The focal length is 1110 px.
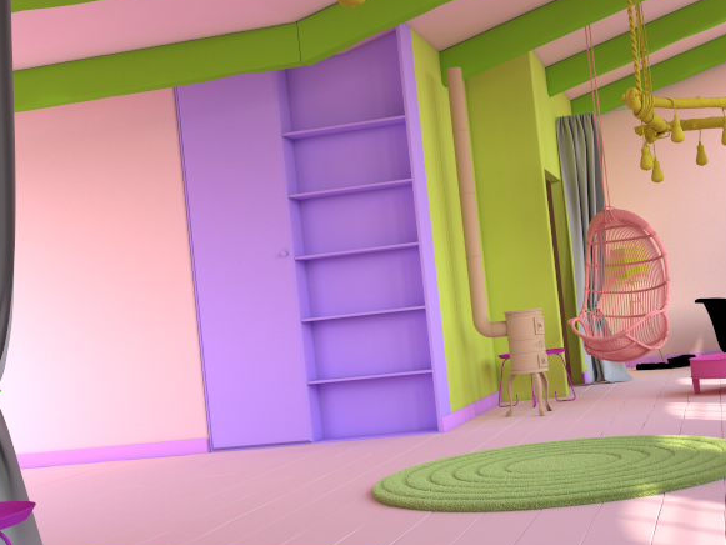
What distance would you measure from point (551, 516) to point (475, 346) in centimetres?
506

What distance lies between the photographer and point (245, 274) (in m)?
8.52

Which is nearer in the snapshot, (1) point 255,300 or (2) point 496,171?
(1) point 255,300

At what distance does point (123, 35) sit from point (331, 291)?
242cm

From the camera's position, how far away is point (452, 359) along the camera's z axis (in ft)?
28.2

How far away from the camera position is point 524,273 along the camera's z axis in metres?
10.1

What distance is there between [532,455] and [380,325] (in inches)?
109

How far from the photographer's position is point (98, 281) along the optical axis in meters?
8.93

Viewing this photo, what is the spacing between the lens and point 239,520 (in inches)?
207

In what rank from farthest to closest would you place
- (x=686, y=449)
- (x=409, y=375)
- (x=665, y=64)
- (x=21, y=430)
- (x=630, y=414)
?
(x=665, y=64), (x=21, y=430), (x=409, y=375), (x=630, y=414), (x=686, y=449)

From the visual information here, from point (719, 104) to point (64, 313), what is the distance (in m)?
5.34

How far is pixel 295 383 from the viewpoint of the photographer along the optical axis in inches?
330

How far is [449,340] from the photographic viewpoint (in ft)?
28.1

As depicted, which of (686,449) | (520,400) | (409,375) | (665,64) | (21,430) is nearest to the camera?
(686,449)

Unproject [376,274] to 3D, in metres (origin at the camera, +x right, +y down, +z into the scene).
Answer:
(0.11, 0.01, 8.47)

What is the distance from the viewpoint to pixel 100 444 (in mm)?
8904

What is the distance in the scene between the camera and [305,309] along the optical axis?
8539 mm

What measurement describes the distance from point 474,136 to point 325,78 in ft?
6.92

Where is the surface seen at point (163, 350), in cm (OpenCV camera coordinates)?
(-154, 60, 875)

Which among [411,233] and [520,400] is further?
[520,400]

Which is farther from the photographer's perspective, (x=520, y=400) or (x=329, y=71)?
(x=520, y=400)

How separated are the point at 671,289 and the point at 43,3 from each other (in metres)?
8.85

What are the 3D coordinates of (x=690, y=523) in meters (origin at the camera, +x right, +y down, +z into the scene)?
(1.19, 0.92, 3.95)
